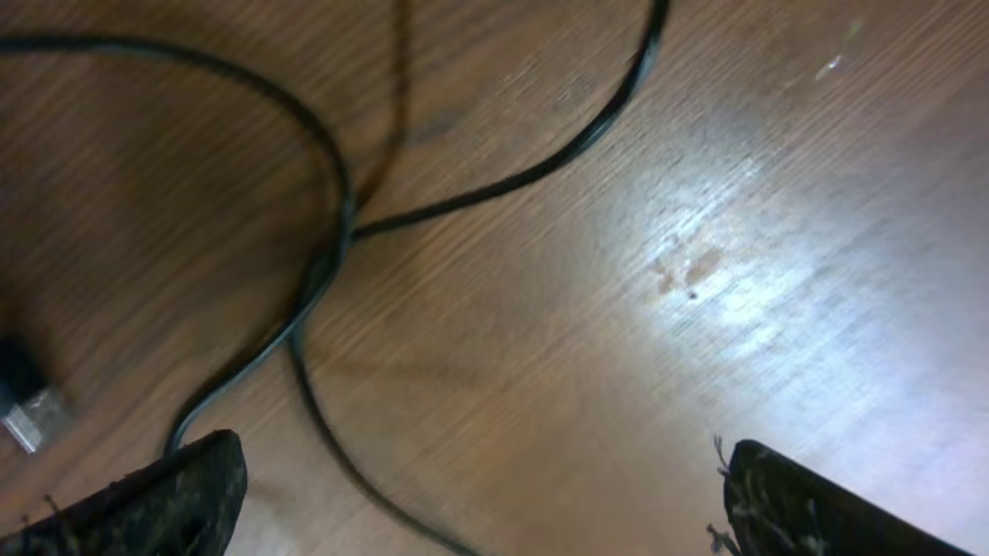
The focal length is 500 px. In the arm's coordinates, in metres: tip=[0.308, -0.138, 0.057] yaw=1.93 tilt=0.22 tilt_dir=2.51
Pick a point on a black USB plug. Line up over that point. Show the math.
Black USB plug: pixel (33, 410)
Where the gripper would land: (451, 324)
Offset right in the picture ≈ -0.121 m
Offset up in the picture ≈ -0.018 m
Picture right, in the arm's axes = (cos(yaw), sin(yaw)) = (cos(1.93), sin(1.93)) = (-0.352, 0.936)
Picture up, in the arm's axes = (-sin(yaw), cos(yaw)) = (-0.936, -0.352)
Move = offset right * picture right + offset up * picture up = -0.121 * (-0.352, 0.936) + (-0.018) * (-0.936, -0.352) = (0.059, -0.107) m
Target = tip + move = (0.308, -0.138) + (0.059, -0.107) = (0.367, -0.245) m
Distance to move = sqrt(0.059^2 + (-0.107)^2) = 0.122 m
Lined up to begin with (within 0.02 m)? 0.122 >= 0.02, so no
